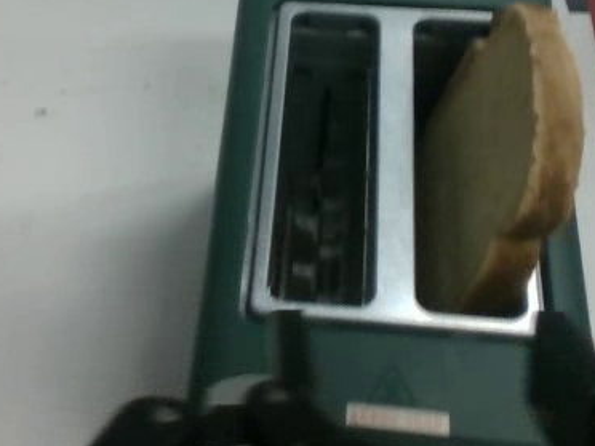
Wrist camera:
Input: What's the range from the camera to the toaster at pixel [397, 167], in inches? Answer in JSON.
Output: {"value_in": 13.5}
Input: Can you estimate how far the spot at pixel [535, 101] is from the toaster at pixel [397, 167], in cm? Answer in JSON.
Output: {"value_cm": 6.2}
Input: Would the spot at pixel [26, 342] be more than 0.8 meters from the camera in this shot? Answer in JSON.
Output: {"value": false}
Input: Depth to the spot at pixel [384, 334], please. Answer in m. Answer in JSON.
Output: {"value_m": 0.306}
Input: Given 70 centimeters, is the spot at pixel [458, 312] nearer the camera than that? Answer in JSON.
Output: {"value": true}
